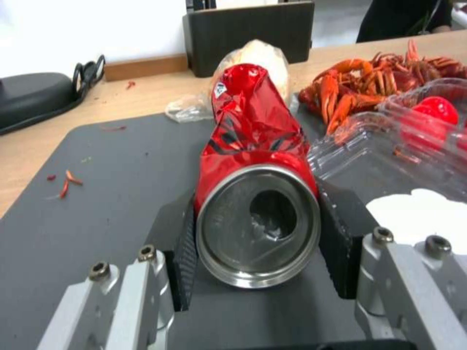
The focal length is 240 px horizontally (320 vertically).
how wide is the crushed red can, more than 5 inches? (Y/N)

N

